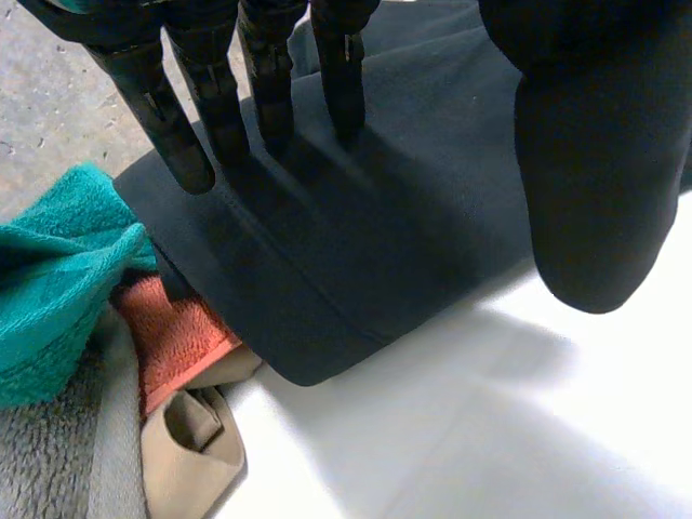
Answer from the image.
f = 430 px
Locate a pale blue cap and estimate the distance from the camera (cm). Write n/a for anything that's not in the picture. n/a
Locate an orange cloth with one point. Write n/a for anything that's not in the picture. (x=174, y=336)
